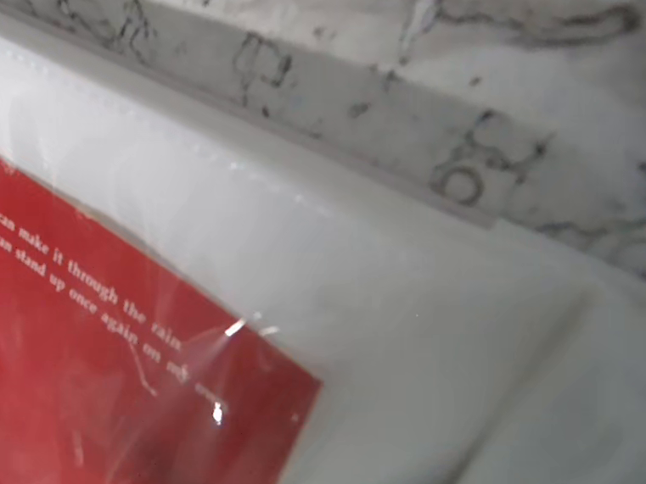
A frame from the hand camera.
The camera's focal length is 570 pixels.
Distance of the spot at [8, 191] relative to the spot at [644, 303]?
(A) 185 mm (B) 50 mm (C) 96 mm (D) 356 mm
(C) 96 mm
I want to know how far the spot at [177, 236] is from the camera.
(A) 136 mm (B) 92 mm
(B) 92 mm
For this image, determine the depth of the spot at [14, 175].
(A) 97 mm (B) 68 mm (C) 49 mm
(A) 97 mm
The spot at [590, 145] to the spot at [14, 175], how far?
(A) 87 mm (B) 168 mm
(A) 87 mm
In this picture, how far from the camera is the spot at [8, 191]?
(A) 51 mm (B) 27 mm (C) 97 mm
(C) 97 mm
Is the spot at [498, 214] more than 200 mm from where the picture was taken?
(A) Yes (B) No
(B) No
Quick check: how far is the spot at [631, 264] from the spot at [498, 214]?
15 mm
Is the spot at [590, 145] more than 200 mm from where the picture was taken?
(A) Yes (B) No
(B) No
